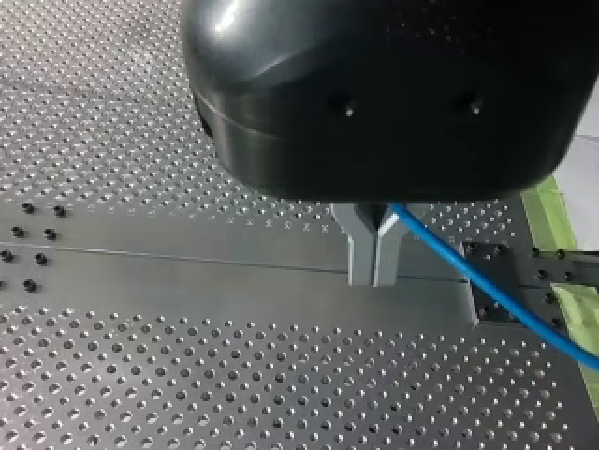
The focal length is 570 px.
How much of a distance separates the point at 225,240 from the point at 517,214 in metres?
0.335

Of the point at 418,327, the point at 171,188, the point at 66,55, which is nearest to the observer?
the point at 418,327

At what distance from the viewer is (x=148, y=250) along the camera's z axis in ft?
1.851

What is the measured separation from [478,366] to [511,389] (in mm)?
34

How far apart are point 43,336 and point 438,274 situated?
14.68 inches

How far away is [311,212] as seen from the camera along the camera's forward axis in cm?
61.8

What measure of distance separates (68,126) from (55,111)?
0.101ft

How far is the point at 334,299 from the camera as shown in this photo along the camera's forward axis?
54.7cm

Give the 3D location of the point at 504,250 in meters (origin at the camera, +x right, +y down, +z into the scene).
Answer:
(0.221, 0.027, 0.603)

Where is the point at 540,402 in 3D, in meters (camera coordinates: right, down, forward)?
(0.215, 0.158, 0.496)

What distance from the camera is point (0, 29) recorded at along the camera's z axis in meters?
0.774

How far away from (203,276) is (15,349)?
16.6 centimetres

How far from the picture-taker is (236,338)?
1.675ft

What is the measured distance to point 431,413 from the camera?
48.0 cm

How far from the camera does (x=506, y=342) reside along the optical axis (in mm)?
534

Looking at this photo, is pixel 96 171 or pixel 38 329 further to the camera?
pixel 96 171

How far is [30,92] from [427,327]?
531 millimetres

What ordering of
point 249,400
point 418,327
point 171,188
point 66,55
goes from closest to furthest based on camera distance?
point 249,400
point 418,327
point 171,188
point 66,55

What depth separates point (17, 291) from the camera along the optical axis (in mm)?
522

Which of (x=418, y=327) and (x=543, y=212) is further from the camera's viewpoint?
(x=543, y=212)

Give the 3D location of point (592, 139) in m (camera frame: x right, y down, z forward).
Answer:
(0.397, -0.116, 0.758)

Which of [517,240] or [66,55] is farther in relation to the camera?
[66,55]

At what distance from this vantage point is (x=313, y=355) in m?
0.505
